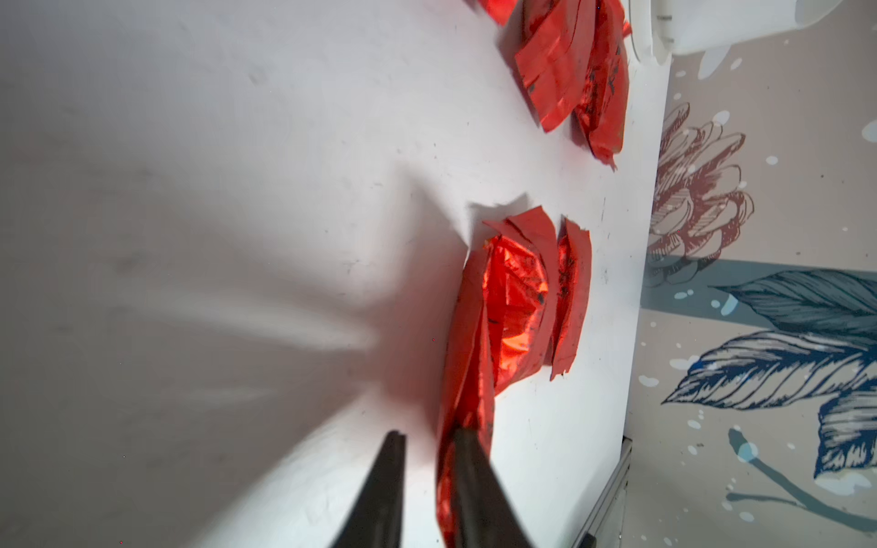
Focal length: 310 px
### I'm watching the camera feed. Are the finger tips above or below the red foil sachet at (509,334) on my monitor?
below

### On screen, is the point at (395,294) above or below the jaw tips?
above

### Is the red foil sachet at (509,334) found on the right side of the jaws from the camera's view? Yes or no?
yes

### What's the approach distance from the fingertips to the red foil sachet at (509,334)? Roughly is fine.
0.05 meters

